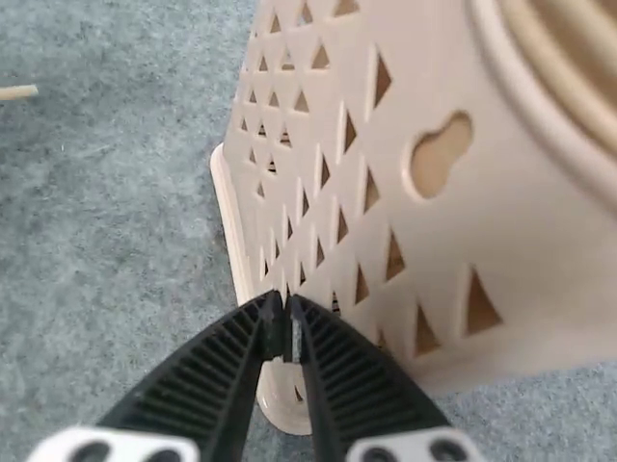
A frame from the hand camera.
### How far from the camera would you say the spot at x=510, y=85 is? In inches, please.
Looks like 2.6in.

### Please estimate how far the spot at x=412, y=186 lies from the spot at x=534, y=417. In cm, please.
They're about 17.8cm apart.

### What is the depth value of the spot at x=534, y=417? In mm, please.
207mm from the camera.

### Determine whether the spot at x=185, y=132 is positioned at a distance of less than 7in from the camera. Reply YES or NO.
NO

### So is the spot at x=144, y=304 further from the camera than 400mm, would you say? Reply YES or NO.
NO

